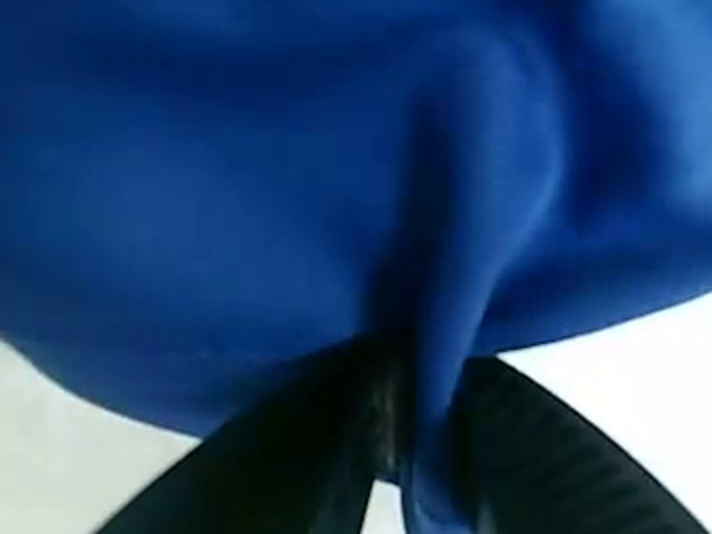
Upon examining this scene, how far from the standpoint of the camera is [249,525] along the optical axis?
0.096 meters

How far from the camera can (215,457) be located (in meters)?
0.108

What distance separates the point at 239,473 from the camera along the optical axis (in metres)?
0.105

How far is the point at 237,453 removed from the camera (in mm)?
108

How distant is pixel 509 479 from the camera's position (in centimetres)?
10.2

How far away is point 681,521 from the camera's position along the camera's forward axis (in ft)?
0.303

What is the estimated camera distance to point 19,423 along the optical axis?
0.150 metres
